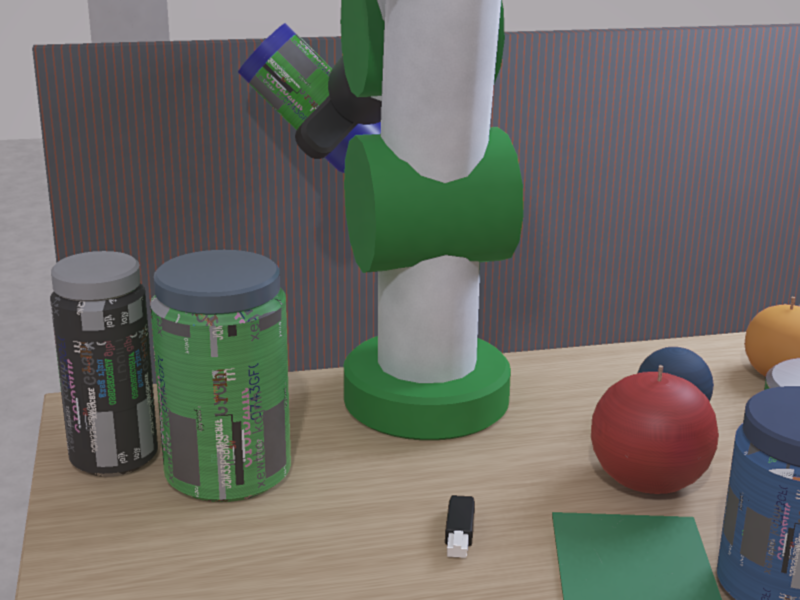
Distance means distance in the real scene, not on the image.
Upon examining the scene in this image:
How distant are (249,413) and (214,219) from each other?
52.2cm

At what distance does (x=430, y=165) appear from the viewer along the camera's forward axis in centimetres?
76.2

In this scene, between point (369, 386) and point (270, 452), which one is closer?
point (270, 452)

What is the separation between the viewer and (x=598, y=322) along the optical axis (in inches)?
53.47

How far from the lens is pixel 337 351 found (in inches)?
51.08

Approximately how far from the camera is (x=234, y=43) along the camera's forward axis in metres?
1.143

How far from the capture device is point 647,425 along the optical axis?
2.363 ft

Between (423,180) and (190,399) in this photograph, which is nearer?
(190,399)

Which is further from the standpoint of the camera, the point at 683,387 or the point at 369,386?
the point at 369,386

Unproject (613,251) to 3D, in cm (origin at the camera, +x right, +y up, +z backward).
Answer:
(24.8, 5.6, -132.6)

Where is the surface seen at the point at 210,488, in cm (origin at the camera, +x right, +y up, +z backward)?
(-12.2, -12.1, -73.4)

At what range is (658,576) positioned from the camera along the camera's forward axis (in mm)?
670

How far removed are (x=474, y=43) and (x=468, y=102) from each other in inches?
1.55

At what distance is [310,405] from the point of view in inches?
34.28

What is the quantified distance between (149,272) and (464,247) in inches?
20.76

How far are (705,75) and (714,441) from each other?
64.7 centimetres

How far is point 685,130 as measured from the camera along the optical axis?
1.288 metres
